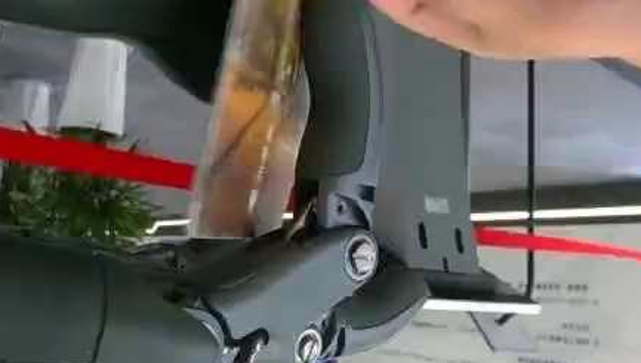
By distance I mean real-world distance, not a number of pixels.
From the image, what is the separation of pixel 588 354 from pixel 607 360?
0.444 feet

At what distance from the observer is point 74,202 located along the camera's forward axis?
2620 millimetres

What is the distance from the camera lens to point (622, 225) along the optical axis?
4.797 meters

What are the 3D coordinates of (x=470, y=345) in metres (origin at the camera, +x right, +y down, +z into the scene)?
(1.231, 1.352, 5.511)

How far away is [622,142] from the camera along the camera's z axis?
150.65 inches

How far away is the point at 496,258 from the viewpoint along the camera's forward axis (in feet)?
17.057

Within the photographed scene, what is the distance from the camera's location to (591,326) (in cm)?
485.1

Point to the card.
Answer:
(265, 60)

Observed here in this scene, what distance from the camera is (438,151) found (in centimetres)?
126.6

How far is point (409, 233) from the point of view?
116.5 centimetres

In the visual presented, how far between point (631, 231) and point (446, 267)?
13.385ft

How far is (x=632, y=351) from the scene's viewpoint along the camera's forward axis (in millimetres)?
4645

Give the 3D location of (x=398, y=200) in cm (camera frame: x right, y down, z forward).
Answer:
(14.1, 3.3, 118.1)
